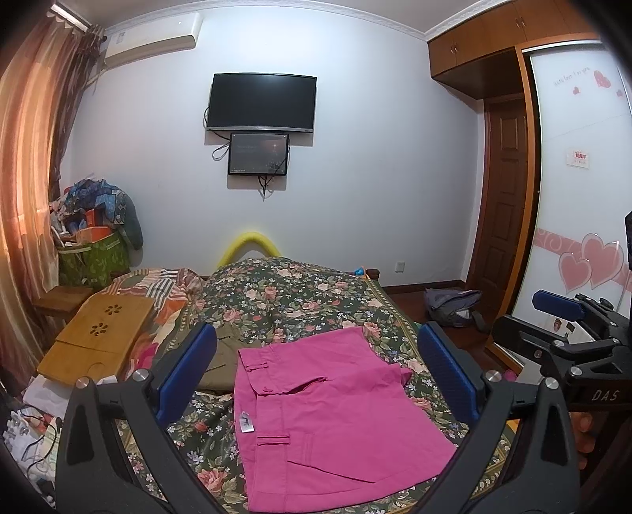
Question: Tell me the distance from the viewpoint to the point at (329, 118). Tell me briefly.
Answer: The distance between the lens and the point at (329, 118) is 1.56 m.

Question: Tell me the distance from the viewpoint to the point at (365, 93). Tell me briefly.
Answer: The distance between the lens and the point at (365, 93) is 1.55 m.

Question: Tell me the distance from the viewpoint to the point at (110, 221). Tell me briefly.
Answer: The distance between the lens and the point at (110, 221) is 1.18 m.

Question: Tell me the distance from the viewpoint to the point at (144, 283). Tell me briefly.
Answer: The distance between the lens and the point at (144, 283) is 0.93 m.

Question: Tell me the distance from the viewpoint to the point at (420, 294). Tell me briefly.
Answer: The distance between the lens and the point at (420, 294) is 2.12 m.

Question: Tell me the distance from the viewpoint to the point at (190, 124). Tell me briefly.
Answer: The distance between the lens and the point at (190, 124) is 1.35 m.

